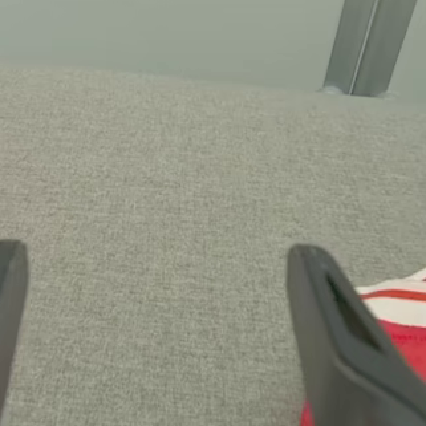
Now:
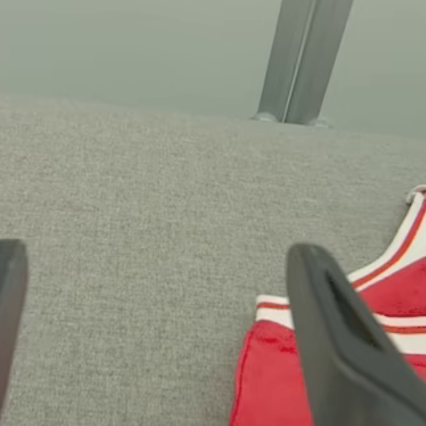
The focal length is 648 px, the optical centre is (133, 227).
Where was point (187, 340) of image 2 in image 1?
[283, 322]
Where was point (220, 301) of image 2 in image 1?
hidden
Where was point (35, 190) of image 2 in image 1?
[114, 165]
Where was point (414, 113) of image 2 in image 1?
out of view
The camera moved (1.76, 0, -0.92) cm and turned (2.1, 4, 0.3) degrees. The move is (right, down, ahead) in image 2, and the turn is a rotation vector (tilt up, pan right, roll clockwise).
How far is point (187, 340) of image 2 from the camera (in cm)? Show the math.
In image 1: (283, 322)
Lens distortion: small
With the camera's turn undone = (283, 322) rotated by (-2.1, -4, -0.3) degrees = (237, 344)
Shift in x = 237 - 187 = 50 px
Pixels from centre = 237 - 133 = 104 px
Depth = (focal length * move right - pixels from centre * move ahead) / shift = (648 * 1.76 - 104 * (-0.92)) / 50 = (1140.48 - (-95.68)) / 50 = 1236.16 / 50 = 24.7 cm
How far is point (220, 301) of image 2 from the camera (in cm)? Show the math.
In image 1: hidden, so can't triangulate
Depth by eye ≈ 26.7 cm
